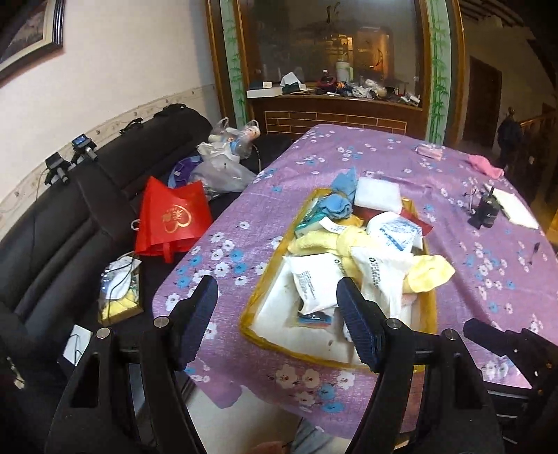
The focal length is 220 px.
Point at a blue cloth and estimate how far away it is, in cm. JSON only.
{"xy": [336, 205], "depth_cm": 27.5}
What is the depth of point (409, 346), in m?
0.058
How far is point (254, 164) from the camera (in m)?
1.202
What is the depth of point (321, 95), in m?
1.147
